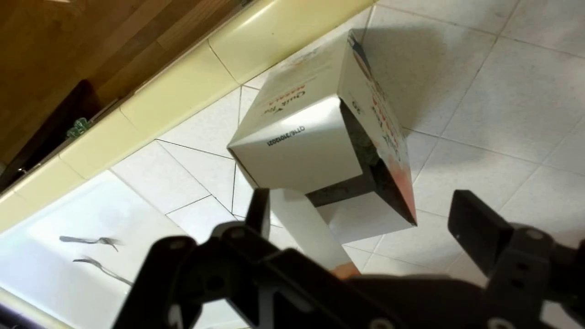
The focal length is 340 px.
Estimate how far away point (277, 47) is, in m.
0.320
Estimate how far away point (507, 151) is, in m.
0.350
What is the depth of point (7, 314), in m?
0.965
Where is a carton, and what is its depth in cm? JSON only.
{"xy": [317, 144], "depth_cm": 22.6}
